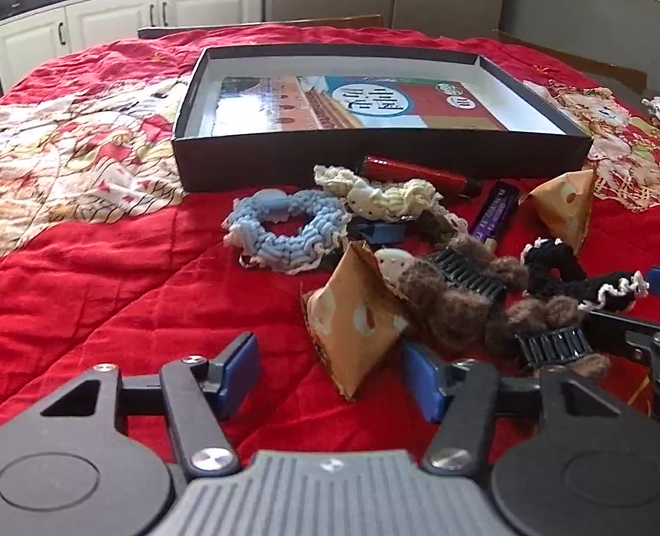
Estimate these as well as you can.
Depth-wise, the tan wedge pouch at pixel (357, 320) or the red quilted tabletop at pixel (64, 289): which comes first?
The tan wedge pouch

So which is further, the point at (141, 21) or the open black box at pixel (377, 148)?
The point at (141, 21)

Is the point at (632, 138) set back farther from the camera than the point at (486, 306)?
Yes

